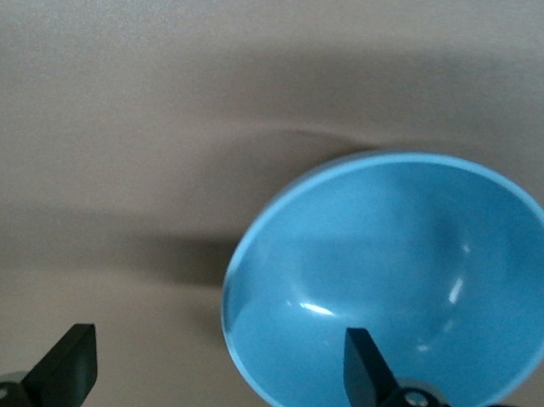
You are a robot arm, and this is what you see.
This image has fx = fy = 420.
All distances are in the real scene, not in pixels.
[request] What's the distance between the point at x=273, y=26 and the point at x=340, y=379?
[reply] The distance is about 17.2 cm.
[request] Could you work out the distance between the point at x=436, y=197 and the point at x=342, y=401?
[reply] approx 10.8 cm
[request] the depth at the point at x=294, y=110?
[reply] About 19.4 cm.
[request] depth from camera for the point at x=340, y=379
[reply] That's 21.6 cm.
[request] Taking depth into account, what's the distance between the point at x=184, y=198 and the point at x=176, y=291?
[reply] Approximately 5.5 cm.
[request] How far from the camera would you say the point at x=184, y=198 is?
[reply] 20.9 cm from the camera.
